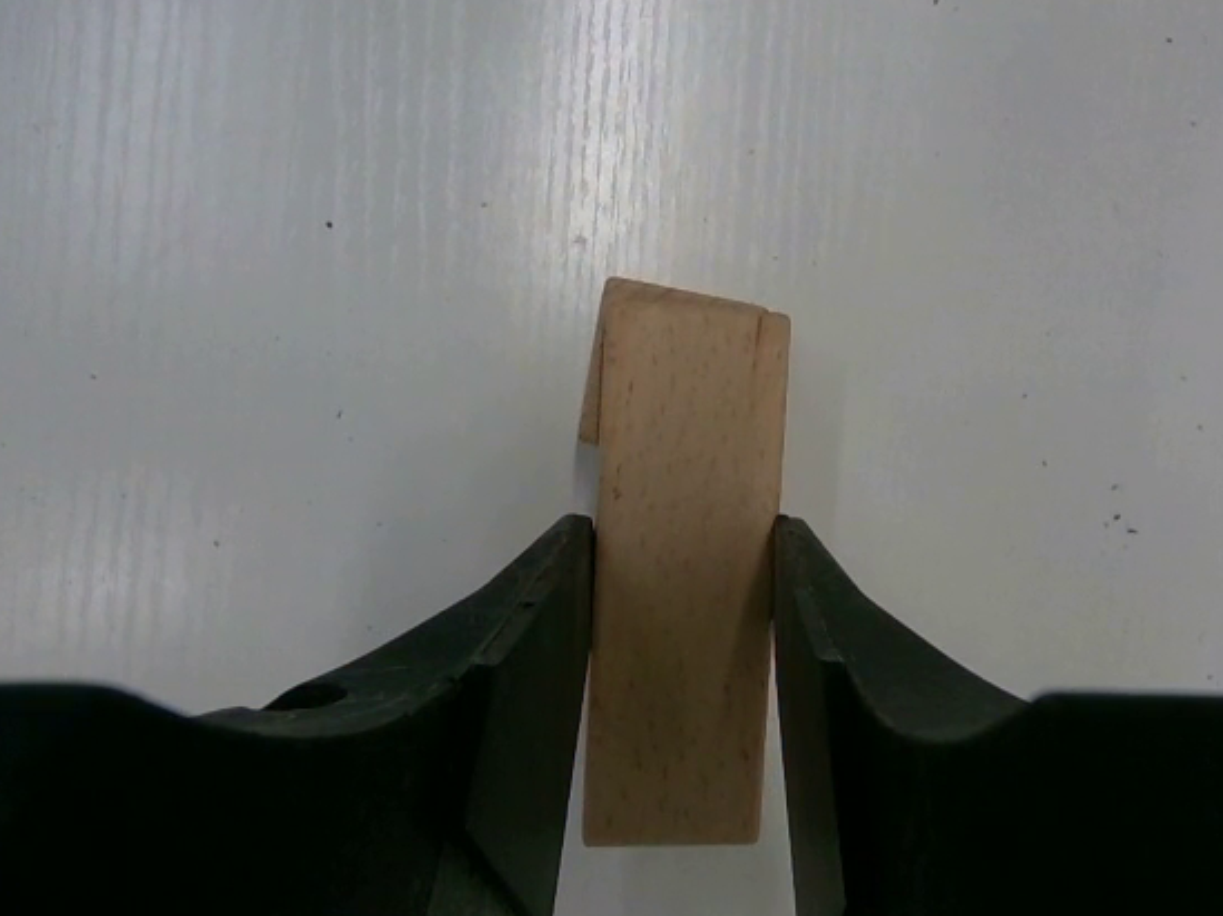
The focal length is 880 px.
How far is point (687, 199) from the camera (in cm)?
18.2
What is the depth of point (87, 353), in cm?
16.7
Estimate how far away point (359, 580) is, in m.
0.178
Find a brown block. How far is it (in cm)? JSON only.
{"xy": [685, 400], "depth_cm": 14.2}
